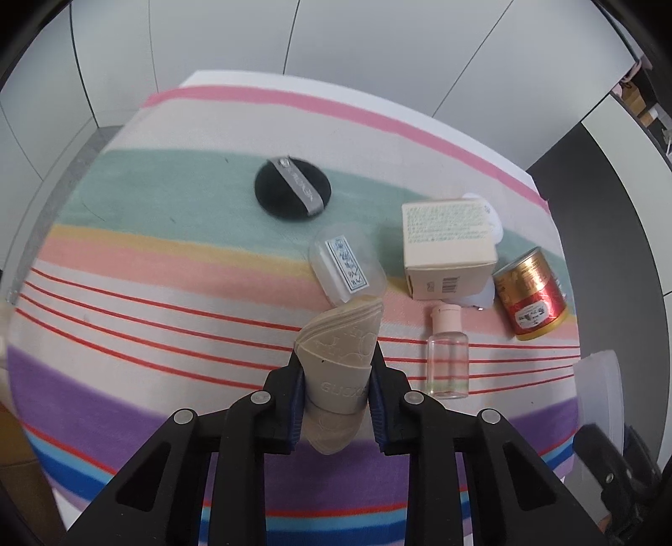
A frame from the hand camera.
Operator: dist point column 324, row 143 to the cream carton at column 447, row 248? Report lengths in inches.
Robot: 5.8 inches
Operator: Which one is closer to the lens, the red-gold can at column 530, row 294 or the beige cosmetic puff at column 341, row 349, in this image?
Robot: the beige cosmetic puff
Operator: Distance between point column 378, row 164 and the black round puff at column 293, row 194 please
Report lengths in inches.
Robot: 3.7 inches
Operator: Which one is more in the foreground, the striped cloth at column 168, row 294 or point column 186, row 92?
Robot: the striped cloth at column 168, row 294
